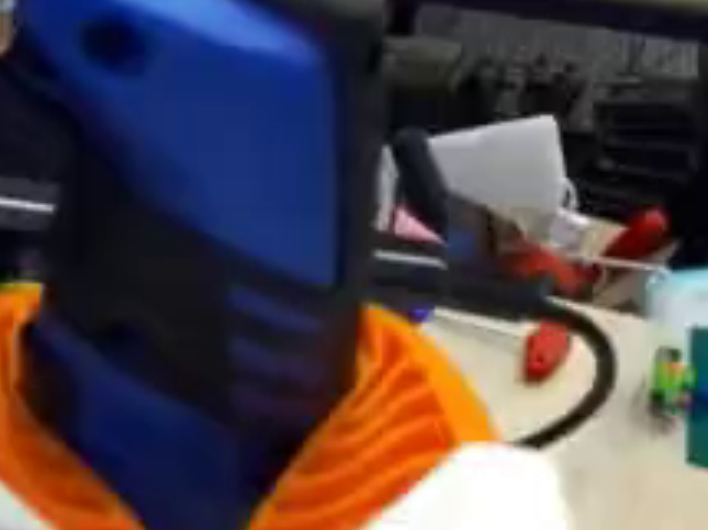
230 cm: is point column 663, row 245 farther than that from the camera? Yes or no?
No
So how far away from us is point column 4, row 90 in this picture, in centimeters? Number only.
113.4
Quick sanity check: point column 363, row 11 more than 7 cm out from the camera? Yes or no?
Yes
